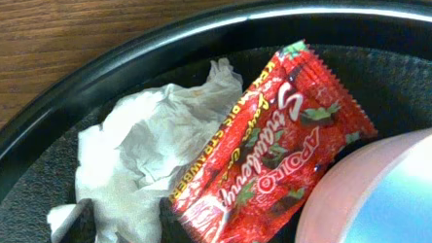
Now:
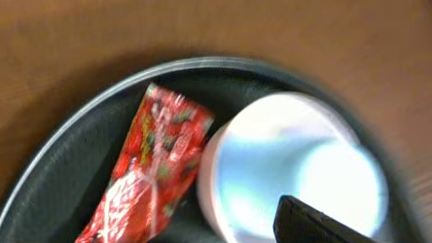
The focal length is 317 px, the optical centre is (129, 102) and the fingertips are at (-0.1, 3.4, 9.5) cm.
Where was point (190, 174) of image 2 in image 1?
[287, 210]
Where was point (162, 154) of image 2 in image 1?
[254, 169]
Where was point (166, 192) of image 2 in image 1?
[240, 230]
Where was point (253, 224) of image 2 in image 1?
out of view
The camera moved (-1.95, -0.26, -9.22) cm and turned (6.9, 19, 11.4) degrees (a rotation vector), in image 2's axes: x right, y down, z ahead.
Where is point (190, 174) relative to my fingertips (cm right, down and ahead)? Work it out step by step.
Same point in image 1: (287, 210)
Lens distortion: small
Corrected for the turn = (287, 210) rotated by (-6.9, -19, -11.4) degrees = (195, 218)
Shift in y = 218 − 174 = 44 px
Pixels from centre = 218 − 102 = 116 px
Depth = (focal length × move down − pixels from centre × move ahead) / shift = (317 × (-0.26) − 116 × (-9.22)) / 44 = (-82.42 − (-1069.52)) / 44 = 987.1 / 44 = 22.4 cm
Right of the camera = (x − centre x) × depth / focal length = (190 − 129) × 22.4 / 317 = 4.3 cm
Down from the camera = (y − centre y) × depth / focal length = (174 − 102) × 22.4 / 317 = 5.1 cm
From the fingertips = (right, down, depth) − fingertips = (4.3, 5.1, 22.4) − (-0.1, 3.4, 9.5) = (4.4, 1.7, 12.9) cm
Between the fingers? no
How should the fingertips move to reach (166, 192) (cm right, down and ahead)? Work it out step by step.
Same point in image 1: (240, 230)
Lens distortion: small
Corrected for the turn = (240, 230) rotated by (-6.9, -19, -11.4) degrees = (160, 252)
Shift in y = 252 − 192 = 60 px
Pixels from centre = 252 − 102 = 150 px
Depth = (focal length × move down − pixels from centre × move ahead) / shift = (317 × (-0.26) − 150 × (-9.22)) / 60 = (-82.42 − (-1383)) / 60 = 1300.58 / 60 = 21.7 cm
Right of the camera = (x − centre x) × depth / focal length = (166 − 129) × 21.7 / 317 = 2.5 cm
Down from the camera = (y − centre y) × depth / focal length = (192 − 102) × 21.7 / 317 = 6.2 cm
From the fingertips = (right, down, depth) − fingertips = (2.5, 6.2, 21.7) − (-0.1, 3.4, 9.5) = (2.6, 2.8, 12.2) cm
Between the fingers? no
